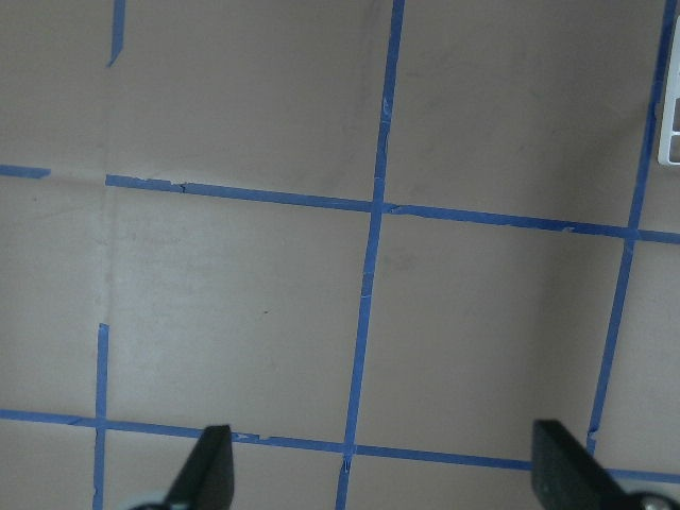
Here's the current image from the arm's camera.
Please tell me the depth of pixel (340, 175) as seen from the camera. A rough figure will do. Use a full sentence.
The camera's distance to pixel (340, 175) comes out to 45 cm.
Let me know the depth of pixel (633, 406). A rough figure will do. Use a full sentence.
From the lens, pixel (633, 406) is about 48 cm away.
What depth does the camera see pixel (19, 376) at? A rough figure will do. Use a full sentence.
The depth of pixel (19, 376) is 48 cm.
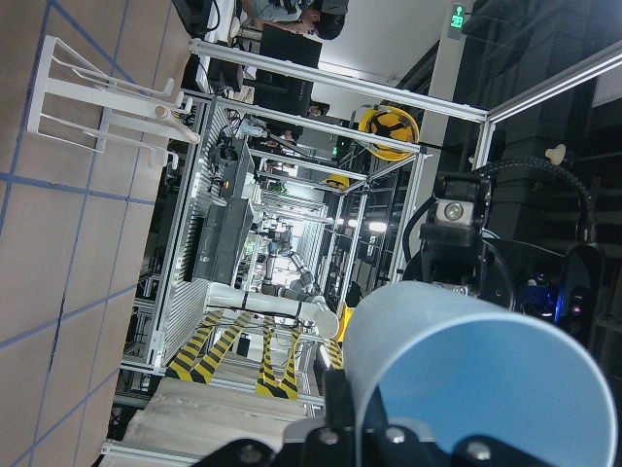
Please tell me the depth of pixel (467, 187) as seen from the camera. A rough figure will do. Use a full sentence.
The camera's distance to pixel (467, 187) comes out to 23 cm.
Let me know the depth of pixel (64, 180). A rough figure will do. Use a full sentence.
From the lens, pixel (64, 180) is about 73 cm away.
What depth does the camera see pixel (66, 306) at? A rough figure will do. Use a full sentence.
The depth of pixel (66, 306) is 85 cm.
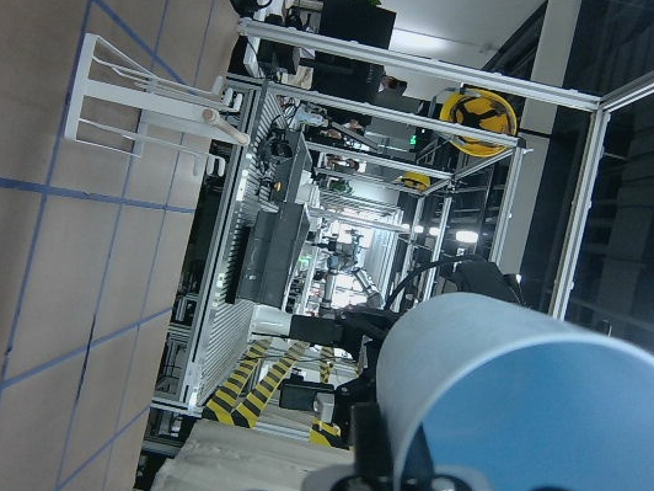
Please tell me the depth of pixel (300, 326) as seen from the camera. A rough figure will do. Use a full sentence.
The camera's distance to pixel (300, 326) comes out to 50 cm.
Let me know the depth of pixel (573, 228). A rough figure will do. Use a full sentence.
From the lens, pixel (573, 228) is about 138 cm away.
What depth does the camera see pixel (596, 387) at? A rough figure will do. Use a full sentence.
The depth of pixel (596, 387) is 16 cm.
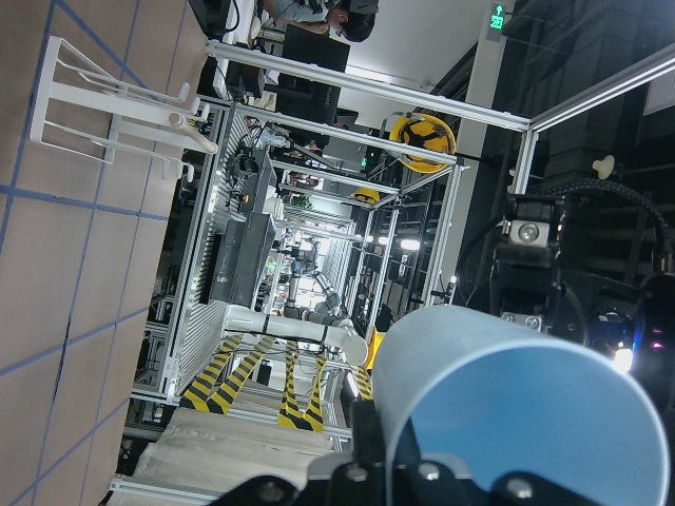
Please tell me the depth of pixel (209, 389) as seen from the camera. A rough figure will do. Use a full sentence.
The camera's distance to pixel (209, 389) comes out to 219 cm.
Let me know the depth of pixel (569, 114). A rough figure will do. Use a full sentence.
From the lens, pixel (569, 114) is about 120 cm away.
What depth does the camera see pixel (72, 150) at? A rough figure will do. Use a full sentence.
The depth of pixel (72, 150) is 70 cm.
